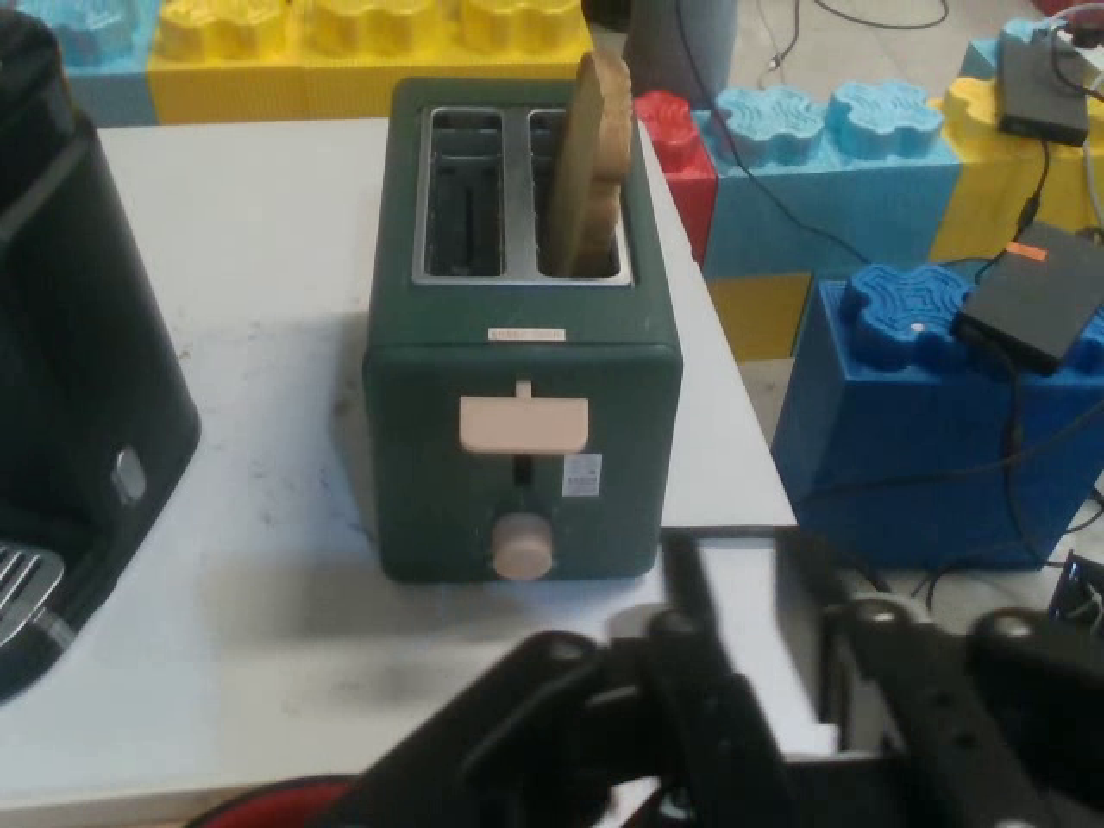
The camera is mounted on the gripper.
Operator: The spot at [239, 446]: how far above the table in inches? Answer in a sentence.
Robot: It's 0.0 inches up.
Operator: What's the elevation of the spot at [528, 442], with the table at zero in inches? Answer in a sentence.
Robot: It's 5.3 inches up.
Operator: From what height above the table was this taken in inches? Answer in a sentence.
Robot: The camera is at 17.0 inches.
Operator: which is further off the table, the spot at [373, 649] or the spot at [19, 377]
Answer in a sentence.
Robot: The spot at [19, 377] is higher.
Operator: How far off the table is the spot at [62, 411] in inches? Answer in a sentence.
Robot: It's 3.9 inches up.
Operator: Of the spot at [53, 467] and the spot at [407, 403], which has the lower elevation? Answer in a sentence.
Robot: It's the spot at [53, 467].
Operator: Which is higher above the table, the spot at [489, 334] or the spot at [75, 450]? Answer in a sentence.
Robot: It's the spot at [489, 334].
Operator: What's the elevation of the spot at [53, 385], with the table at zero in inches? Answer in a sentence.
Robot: It's 4.5 inches up.
